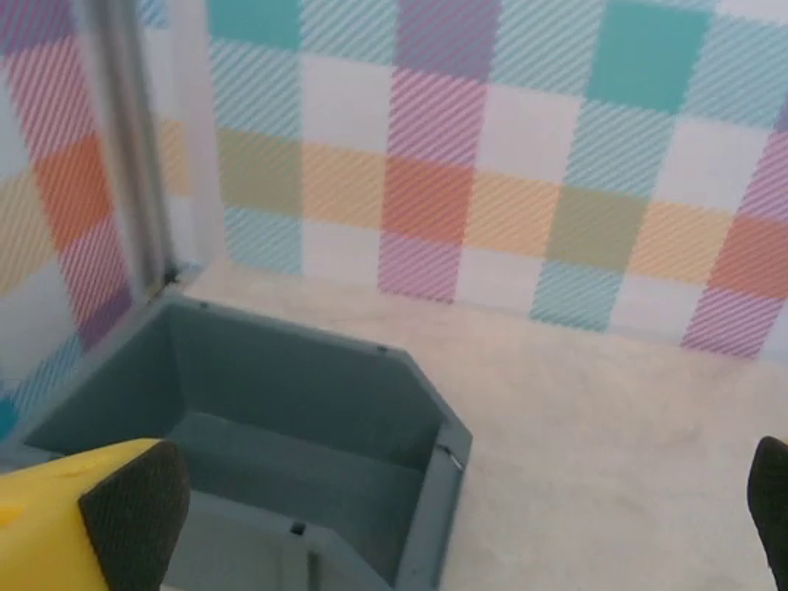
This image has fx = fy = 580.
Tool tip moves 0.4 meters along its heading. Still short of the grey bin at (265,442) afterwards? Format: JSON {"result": false}
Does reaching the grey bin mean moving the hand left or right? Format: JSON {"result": "left"}
